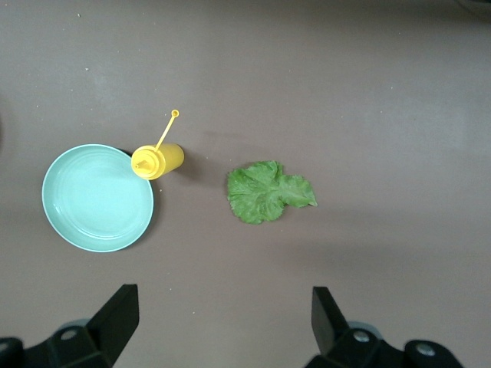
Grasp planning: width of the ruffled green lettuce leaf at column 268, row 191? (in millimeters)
145 mm
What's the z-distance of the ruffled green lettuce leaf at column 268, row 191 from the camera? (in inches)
21.6 in
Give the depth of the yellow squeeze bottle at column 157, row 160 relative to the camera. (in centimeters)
39.6 cm
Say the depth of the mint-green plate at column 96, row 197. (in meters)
0.548 m
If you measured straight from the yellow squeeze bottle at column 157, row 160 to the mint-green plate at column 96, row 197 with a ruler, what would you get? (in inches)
9.0 in
